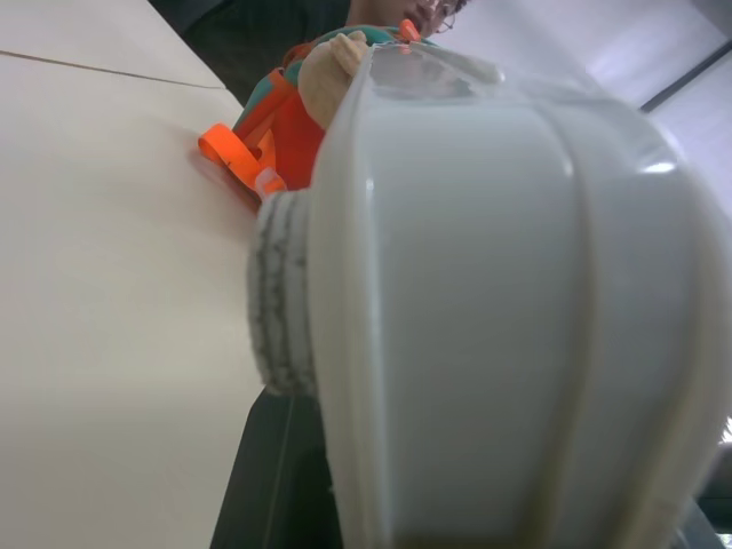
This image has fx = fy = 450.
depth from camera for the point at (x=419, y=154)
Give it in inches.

2.2 in

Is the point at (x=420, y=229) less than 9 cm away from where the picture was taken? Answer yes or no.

Yes

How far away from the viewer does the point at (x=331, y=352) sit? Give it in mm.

51 mm

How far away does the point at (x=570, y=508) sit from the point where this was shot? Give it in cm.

5.4 cm

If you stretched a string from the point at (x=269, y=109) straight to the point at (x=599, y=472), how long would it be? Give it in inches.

17.7 in

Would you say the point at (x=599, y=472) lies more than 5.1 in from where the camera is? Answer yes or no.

No

